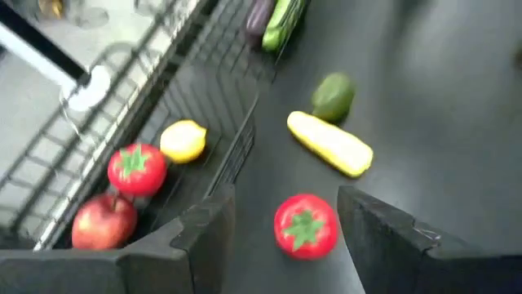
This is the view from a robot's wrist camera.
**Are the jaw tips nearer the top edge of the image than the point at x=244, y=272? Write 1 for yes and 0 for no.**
1

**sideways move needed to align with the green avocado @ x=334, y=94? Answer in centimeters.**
right: 8.1

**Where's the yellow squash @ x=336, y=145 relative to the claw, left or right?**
right

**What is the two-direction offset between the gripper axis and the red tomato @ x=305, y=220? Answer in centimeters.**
right: 3.2 and down: 10.2

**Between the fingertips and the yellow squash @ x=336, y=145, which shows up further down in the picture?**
the fingertips

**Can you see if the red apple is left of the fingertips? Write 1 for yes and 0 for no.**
1

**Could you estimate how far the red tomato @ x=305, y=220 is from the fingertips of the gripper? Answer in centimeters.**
16.8

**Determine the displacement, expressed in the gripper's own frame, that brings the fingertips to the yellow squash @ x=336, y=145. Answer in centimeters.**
right: 7.8, down: 5.0 and forward: 20.8

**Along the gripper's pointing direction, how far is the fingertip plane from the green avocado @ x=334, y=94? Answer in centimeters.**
24.7

